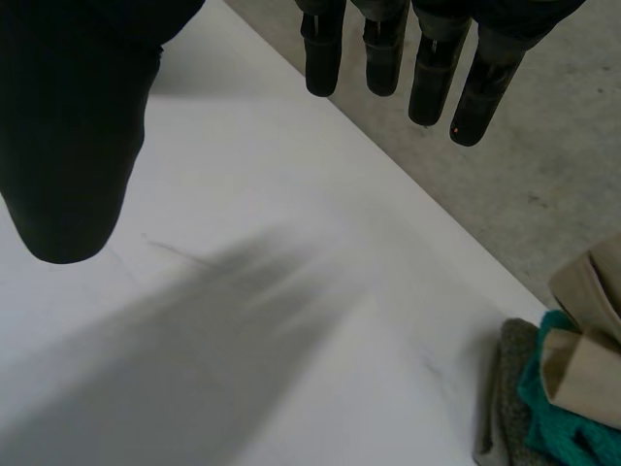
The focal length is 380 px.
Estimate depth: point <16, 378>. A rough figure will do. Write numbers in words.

six inches

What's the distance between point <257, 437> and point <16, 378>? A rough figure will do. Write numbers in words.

four inches

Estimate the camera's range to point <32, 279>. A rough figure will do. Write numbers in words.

seven inches

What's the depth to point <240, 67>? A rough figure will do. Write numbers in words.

twenty-one inches

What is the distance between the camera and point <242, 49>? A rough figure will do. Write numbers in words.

twenty-three inches

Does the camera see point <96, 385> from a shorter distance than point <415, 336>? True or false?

true

